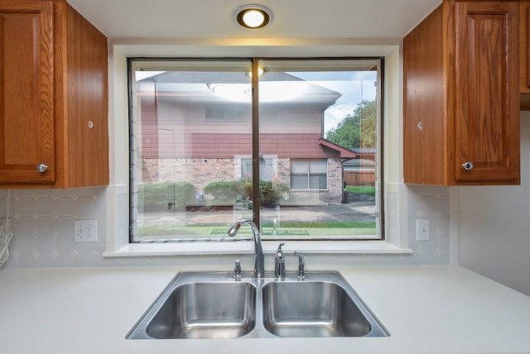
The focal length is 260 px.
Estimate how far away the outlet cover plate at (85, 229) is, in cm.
141.8
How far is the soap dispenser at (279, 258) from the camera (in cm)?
136.8
